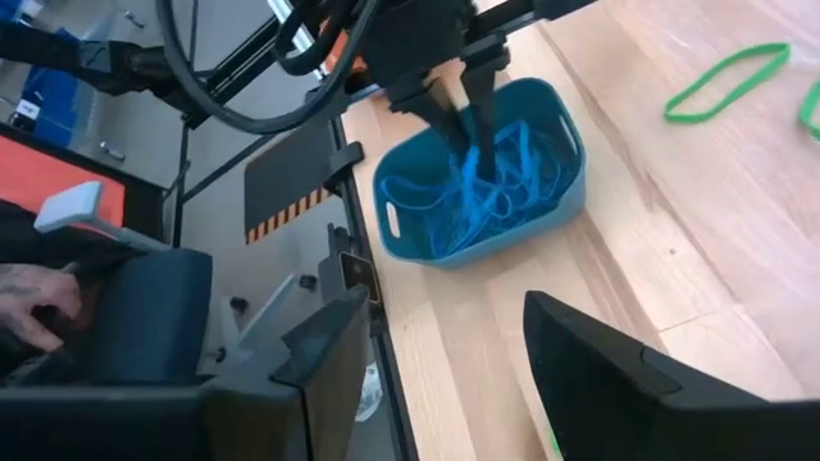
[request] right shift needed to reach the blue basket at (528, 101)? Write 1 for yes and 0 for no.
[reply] 1
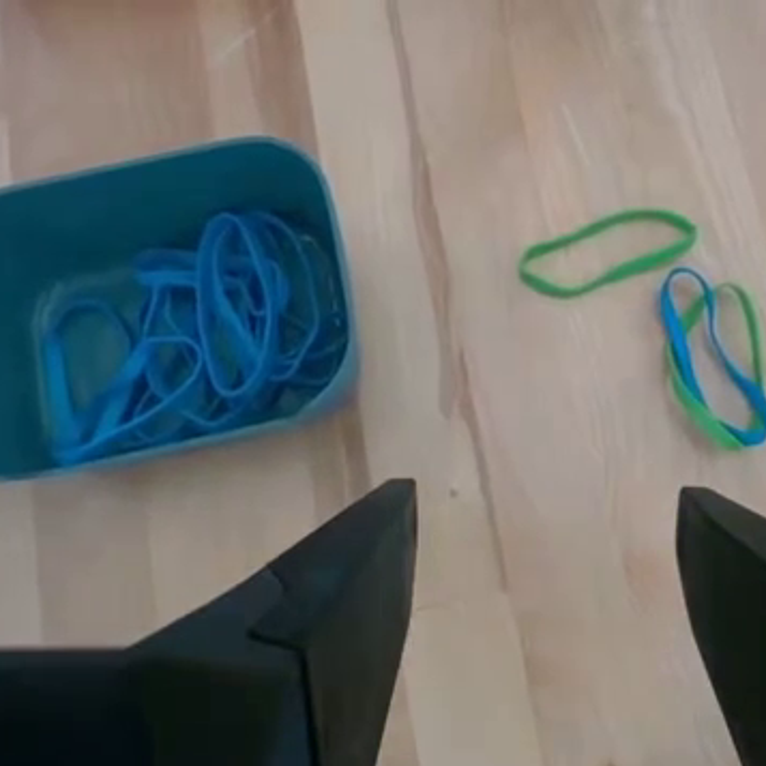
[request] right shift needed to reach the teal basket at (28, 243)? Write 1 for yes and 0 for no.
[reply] 0
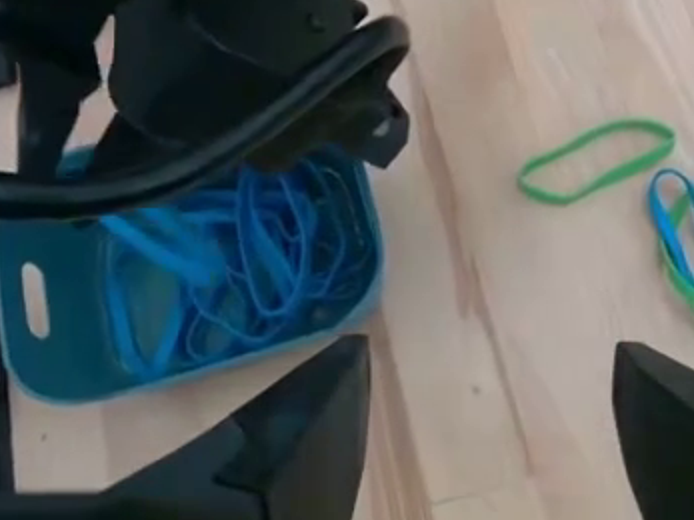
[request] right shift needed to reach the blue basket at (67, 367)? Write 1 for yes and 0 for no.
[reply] 0
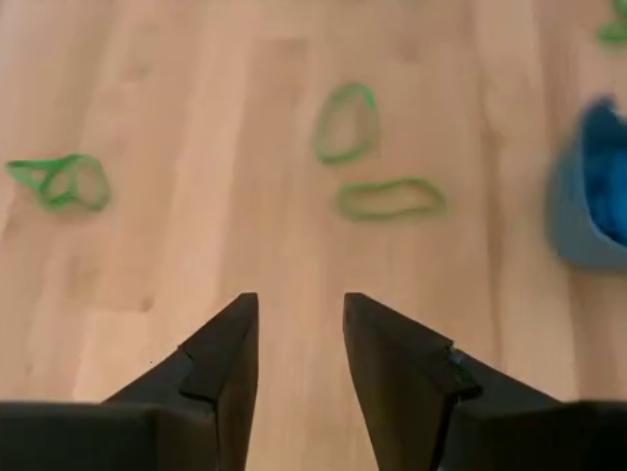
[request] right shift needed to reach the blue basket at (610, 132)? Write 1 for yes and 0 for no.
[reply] 1
